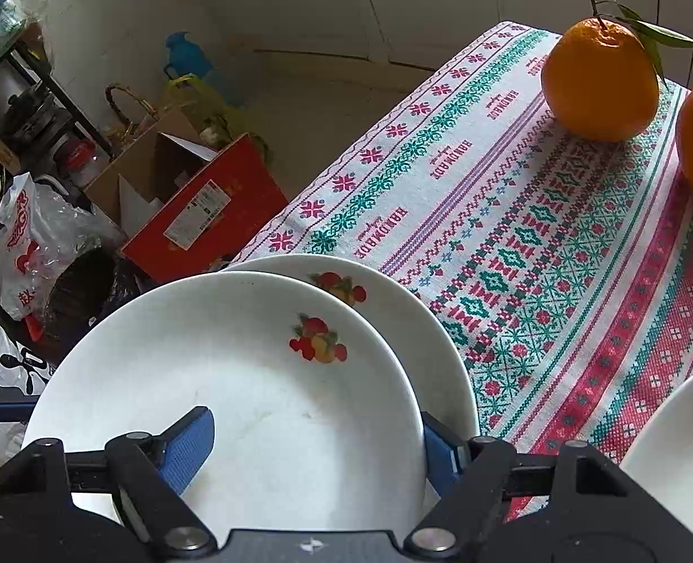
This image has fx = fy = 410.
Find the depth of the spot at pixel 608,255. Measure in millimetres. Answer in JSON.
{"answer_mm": 190}

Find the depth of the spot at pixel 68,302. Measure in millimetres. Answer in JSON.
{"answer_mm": 813}

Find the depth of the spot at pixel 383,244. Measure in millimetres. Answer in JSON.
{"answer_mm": 231}

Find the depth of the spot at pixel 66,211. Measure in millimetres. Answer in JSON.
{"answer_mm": 898}

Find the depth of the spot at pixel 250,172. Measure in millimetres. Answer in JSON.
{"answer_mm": 748}

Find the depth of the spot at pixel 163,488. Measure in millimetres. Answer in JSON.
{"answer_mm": 64}

